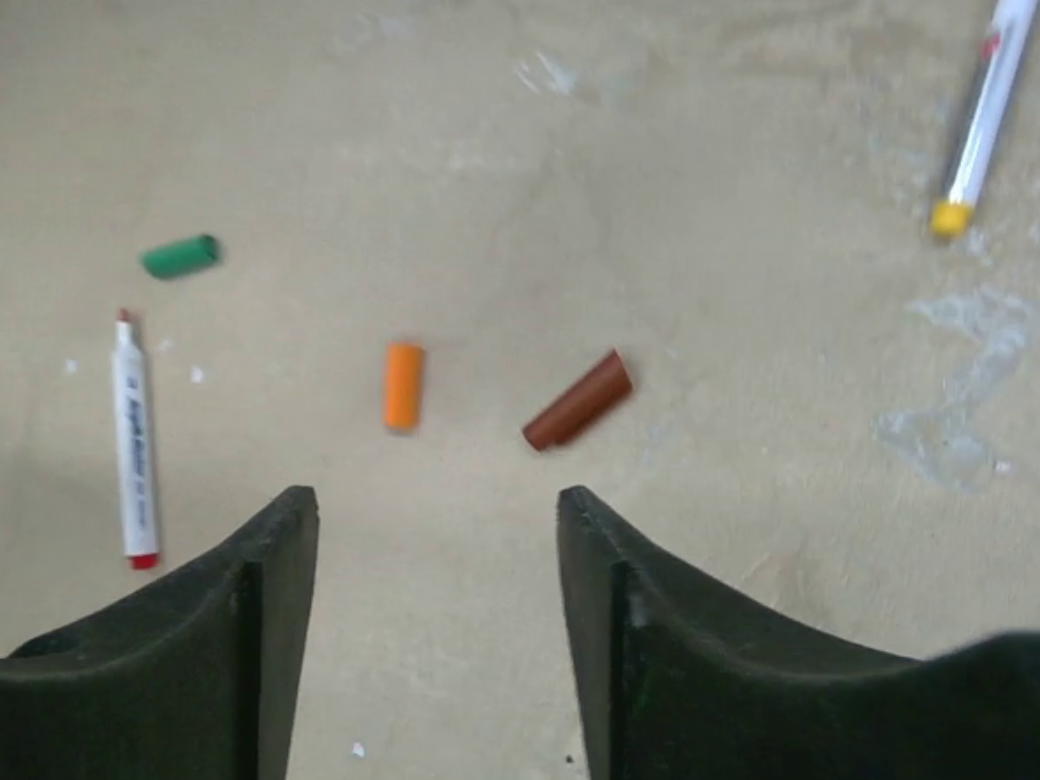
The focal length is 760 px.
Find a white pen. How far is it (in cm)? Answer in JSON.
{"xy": [127, 363], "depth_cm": 32.3}
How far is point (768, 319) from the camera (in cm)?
24.2
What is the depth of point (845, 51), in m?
0.234
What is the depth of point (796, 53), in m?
0.239
